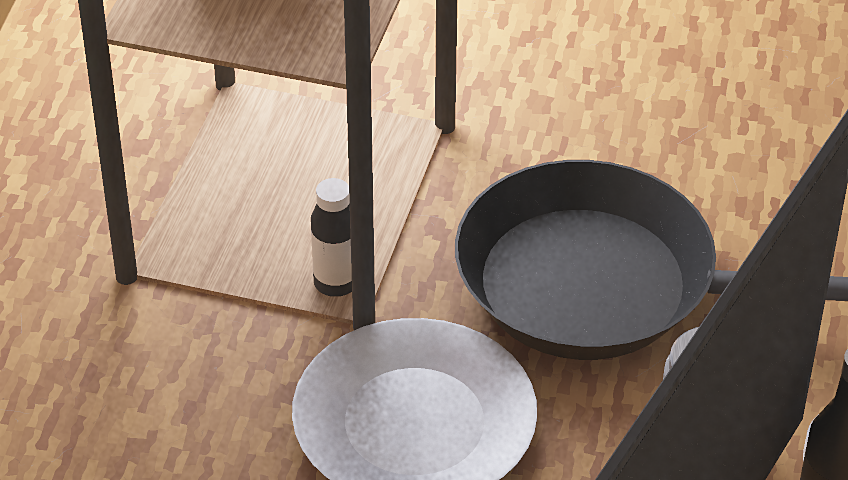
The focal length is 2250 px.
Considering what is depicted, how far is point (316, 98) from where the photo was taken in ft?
7.452

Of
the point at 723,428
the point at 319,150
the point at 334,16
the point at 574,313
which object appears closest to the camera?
the point at 723,428

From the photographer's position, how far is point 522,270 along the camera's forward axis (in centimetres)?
210.6

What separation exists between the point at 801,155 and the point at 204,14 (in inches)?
25.48

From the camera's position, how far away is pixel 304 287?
6.849 feet

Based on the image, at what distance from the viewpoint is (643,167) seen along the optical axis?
2.210m

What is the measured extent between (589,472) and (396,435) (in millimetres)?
171

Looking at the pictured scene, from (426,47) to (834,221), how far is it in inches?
29.63

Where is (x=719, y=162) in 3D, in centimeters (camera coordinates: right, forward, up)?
(29.1, 221.6, 7.6)

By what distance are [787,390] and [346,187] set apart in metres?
0.467

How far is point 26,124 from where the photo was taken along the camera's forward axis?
7.386 feet

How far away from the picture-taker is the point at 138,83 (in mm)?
2295

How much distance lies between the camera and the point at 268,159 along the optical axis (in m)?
2.209

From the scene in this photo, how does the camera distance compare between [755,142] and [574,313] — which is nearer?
[574,313]

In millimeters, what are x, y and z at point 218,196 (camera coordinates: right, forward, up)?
(-198, 2172, 42)

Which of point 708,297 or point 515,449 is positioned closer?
point 515,449

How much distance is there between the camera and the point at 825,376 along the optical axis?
2.020m

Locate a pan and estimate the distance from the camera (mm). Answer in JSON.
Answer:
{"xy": [589, 258], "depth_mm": 2117}
